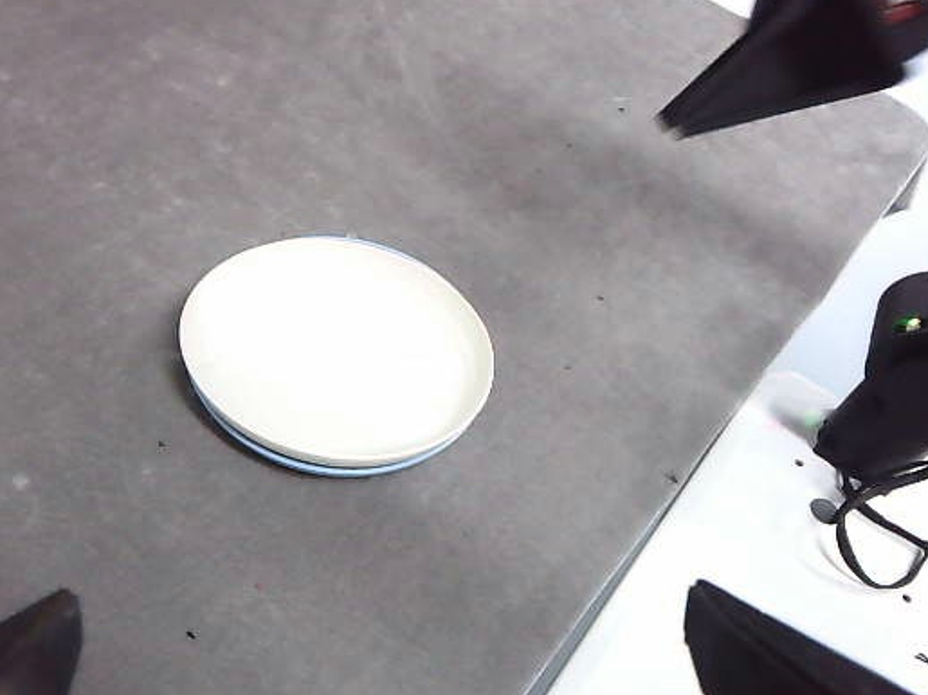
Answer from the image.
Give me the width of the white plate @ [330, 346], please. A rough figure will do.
20 centimetres.

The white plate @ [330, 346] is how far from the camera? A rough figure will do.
55 centimetres.

